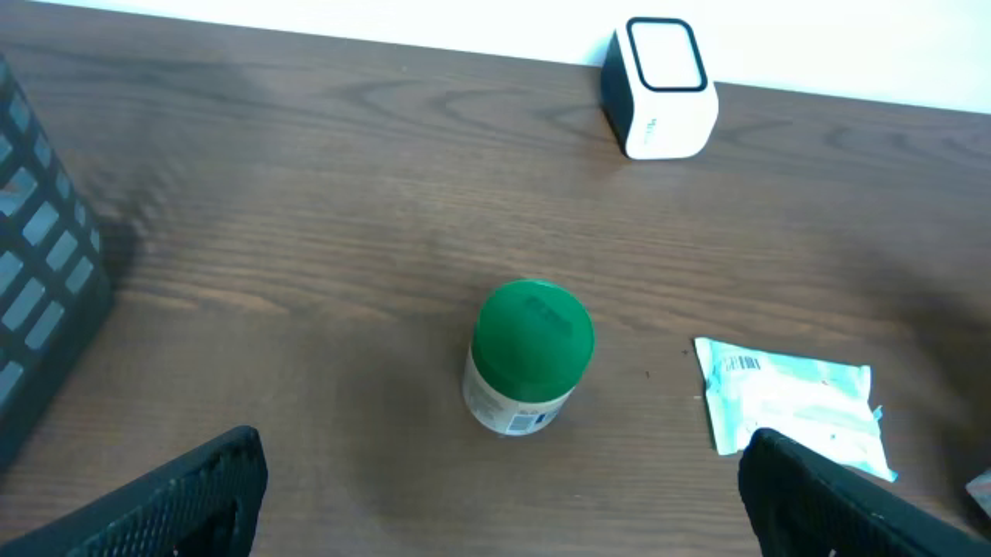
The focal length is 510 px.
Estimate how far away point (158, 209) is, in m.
0.384
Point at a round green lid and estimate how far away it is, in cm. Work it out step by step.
Pixel: (534, 331)
Edge pixels: (505, 395), (559, 286)
Apparent span = sqrt((559 - 505)**2 + (395 - 286)**2) = 122 px
Real span ~ 6.9 cm
Distance from the camera = focal length * real span / apparent span = 510 * 6.9 / 122 = 28.8 cm
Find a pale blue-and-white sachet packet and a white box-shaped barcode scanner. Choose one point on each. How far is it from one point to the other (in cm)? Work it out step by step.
Pale blue-and-white sachet packet: at (796, 395), depth ~ 34.5 cm
White box-shaped barcode scanner: at (658, 92), depth ~ 45.7 cm
Difference in the image plane ~ 25.8 cm
Depth difference = 45.7 - 34.5 = 11.2 cm
Distance = sqrt(difference in the image plane**2 + depth difference**2) = sqrt(25.8**2 + 11.2**2) = 28.1 cm
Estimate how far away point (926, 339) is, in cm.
41.9
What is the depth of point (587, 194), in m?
0.461
